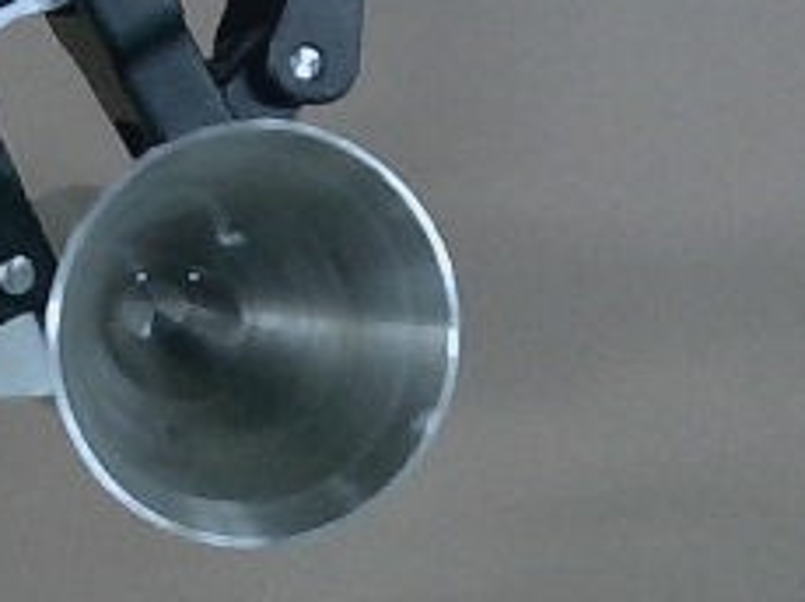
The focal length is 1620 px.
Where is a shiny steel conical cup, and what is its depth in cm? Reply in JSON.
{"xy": [253, 309], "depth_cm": 21.4}
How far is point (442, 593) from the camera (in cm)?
37.8
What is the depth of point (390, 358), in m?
0.192
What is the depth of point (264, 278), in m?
0.211
